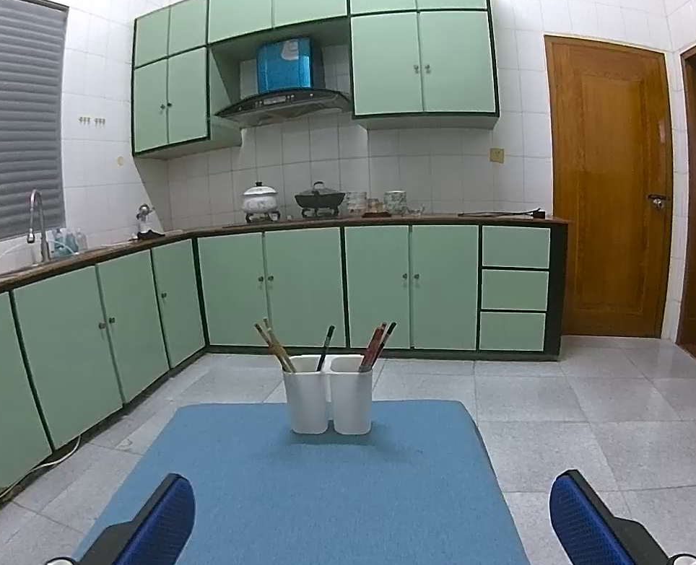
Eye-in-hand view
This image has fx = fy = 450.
Query: Work out how far the blue cloth at 315,550 is from the point at 670,135.
Result: About 3.23 m apart.
